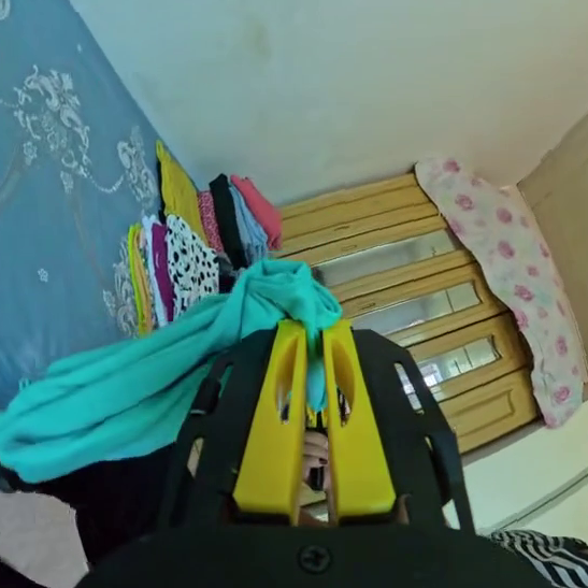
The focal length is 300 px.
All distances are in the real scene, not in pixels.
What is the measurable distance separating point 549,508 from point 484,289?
6.685ft

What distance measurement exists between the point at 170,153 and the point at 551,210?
10.008 feet

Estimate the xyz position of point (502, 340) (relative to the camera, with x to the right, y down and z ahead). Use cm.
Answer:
(142.3, 28.4, 173.9)

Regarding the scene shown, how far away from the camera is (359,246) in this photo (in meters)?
1.931

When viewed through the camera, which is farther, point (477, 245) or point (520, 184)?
point (520, 184)

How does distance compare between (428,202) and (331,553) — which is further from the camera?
(428,202)

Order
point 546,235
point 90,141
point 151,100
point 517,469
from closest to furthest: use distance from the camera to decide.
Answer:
point 90,141
point 151,100
point 517,469
point 546,235

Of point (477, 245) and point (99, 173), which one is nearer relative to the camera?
point (99, 173)

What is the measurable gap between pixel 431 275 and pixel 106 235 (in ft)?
5.981

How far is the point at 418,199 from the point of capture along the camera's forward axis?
6.487 feet

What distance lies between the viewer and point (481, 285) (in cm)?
180.6

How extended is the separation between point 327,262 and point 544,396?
6.108ft

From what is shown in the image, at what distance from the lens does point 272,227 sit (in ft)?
5.034

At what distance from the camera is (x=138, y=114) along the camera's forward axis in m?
1.043

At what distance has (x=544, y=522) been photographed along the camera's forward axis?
1.483 m

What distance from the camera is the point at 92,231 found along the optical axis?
24.47 inches

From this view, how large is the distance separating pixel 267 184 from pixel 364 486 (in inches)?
77.84

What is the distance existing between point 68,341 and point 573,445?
328.5 cm

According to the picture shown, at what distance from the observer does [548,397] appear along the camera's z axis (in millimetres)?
1620

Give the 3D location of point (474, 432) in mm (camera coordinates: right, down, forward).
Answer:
(1244, 932, 1695)

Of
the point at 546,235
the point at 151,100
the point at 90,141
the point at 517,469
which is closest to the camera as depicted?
the point at 90,141

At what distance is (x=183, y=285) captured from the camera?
0.794 m

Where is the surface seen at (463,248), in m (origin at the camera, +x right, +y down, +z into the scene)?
(1.154, -0.335, 1.865)
